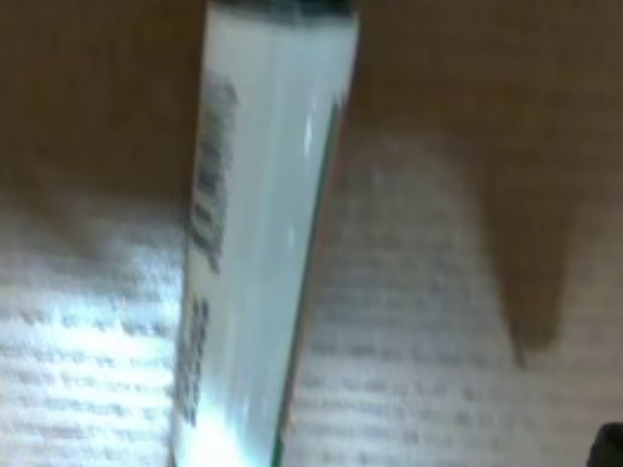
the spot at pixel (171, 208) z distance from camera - 10.0 centimeters
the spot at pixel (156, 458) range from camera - 11.7 centimeters
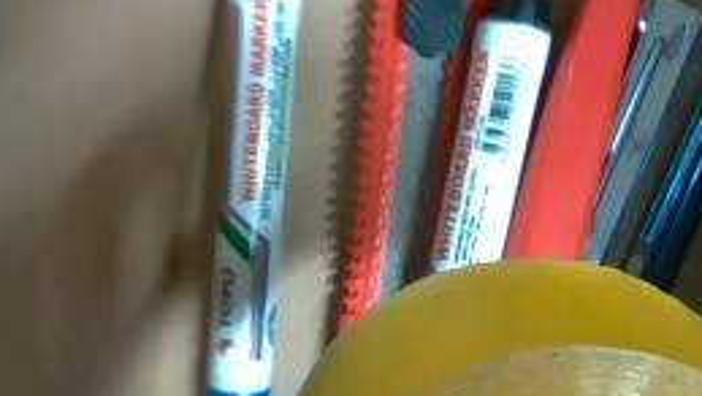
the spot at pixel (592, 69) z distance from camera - 18.2 centimeters
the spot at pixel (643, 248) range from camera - 18.8 centimeters
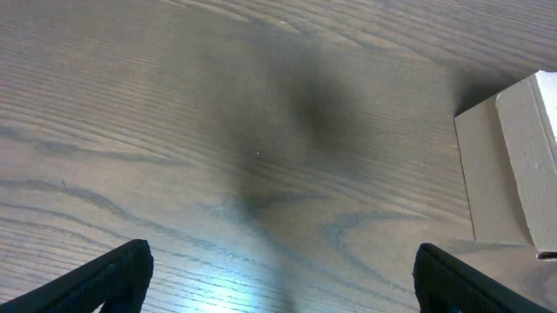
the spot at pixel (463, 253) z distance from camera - 28.1 centimeters
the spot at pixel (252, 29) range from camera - 33.1 centimeters
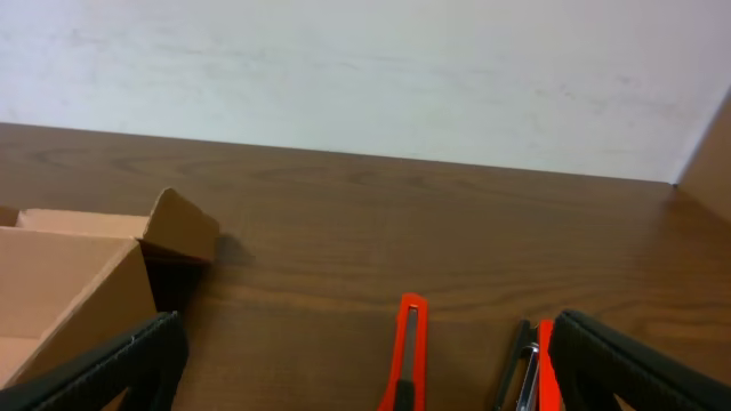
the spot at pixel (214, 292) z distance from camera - 32.8 centimeters
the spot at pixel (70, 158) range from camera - 51.8 centimeters
